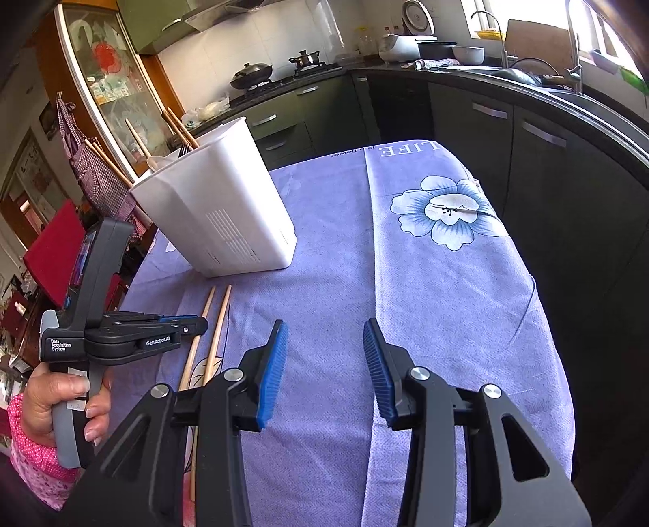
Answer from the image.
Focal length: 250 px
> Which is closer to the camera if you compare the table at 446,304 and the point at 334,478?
Pretty sure it's the point at 334,478.
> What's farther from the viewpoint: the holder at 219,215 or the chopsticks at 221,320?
I'd go with the chopsticks.
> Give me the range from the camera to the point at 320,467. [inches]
5.3 in from the camera.
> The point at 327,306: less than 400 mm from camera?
Yes.
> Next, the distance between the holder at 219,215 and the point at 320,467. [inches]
~8.9 in
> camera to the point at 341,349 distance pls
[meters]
Roughly 0.194 m.
